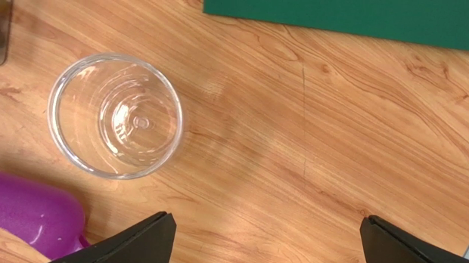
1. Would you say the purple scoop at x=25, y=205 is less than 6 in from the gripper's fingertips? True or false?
false
